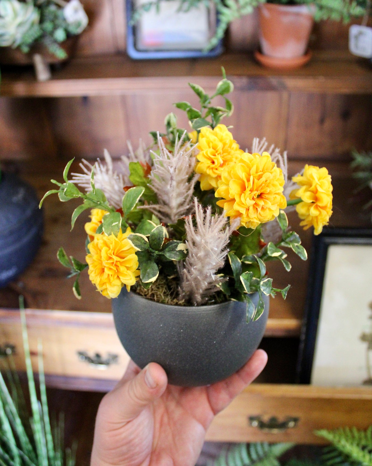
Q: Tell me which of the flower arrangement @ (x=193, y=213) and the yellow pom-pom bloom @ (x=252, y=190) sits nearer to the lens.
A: the yellow pom-pom bloom
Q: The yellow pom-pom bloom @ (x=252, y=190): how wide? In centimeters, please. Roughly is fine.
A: about 6cm
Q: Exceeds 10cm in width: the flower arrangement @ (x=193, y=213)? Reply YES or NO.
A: YES
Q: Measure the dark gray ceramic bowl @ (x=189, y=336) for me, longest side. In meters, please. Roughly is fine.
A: about 0.12m
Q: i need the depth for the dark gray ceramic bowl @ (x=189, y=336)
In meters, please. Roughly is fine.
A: about 0.55m
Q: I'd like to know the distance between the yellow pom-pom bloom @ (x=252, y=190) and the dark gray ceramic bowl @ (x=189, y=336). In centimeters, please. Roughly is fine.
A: about 14cm
